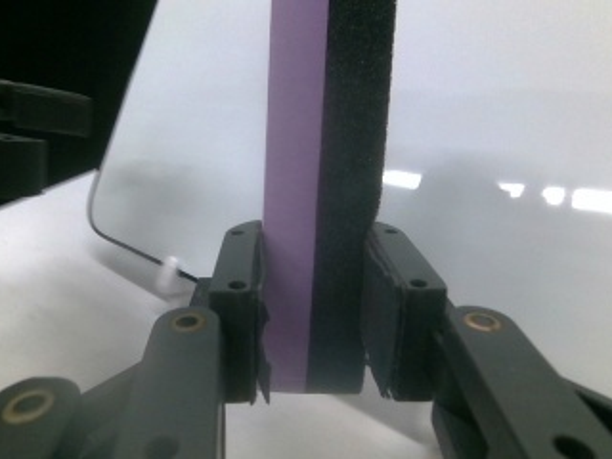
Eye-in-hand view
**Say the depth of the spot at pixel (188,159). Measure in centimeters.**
26.6 centimeters

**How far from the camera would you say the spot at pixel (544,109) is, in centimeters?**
16.4 centimeters

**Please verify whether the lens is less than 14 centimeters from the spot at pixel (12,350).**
no

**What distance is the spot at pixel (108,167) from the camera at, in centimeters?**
31.8 centimeters

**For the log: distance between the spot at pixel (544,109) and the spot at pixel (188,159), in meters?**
0.195 meters

